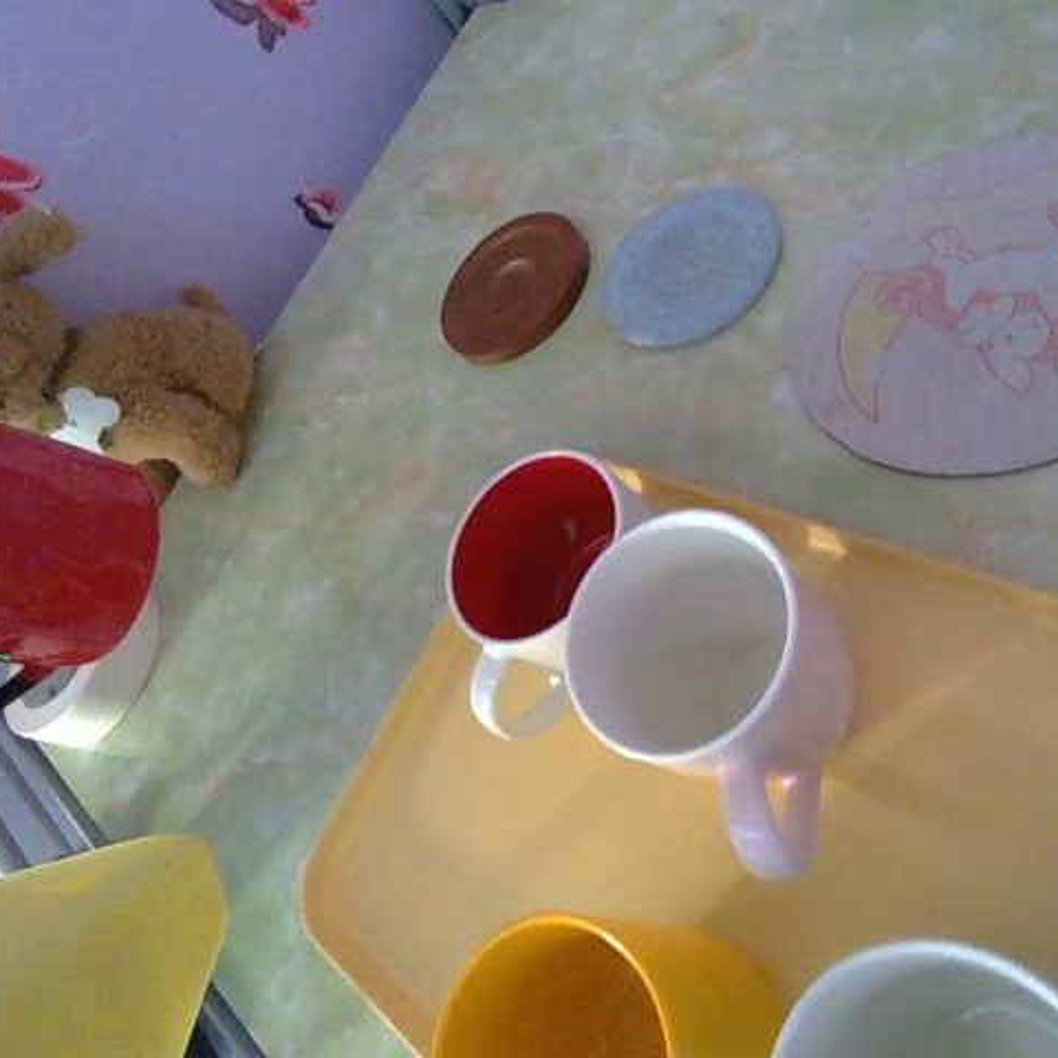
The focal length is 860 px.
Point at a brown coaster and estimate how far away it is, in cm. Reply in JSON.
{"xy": [514, 292], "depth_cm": 54.0}
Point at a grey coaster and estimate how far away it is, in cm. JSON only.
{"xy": [695, 265], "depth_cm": 47.3}
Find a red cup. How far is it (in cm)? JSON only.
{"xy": [38, 534], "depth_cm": 28.6}
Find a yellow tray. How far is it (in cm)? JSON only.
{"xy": [1023, 710], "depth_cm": 30.1}
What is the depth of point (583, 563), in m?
0.41
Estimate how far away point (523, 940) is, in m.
0.26
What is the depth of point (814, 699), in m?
0.27
